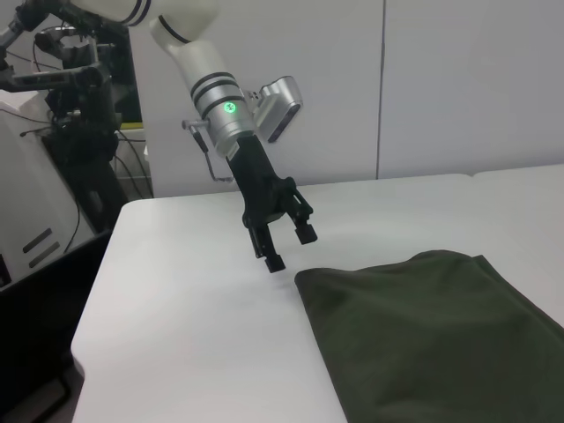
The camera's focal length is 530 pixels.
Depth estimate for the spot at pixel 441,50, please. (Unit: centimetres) 89.0 centimeters
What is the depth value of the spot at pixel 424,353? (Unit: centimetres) 49.5 centimeters
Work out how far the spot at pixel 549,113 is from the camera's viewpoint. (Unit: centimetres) 95.0 centimeters
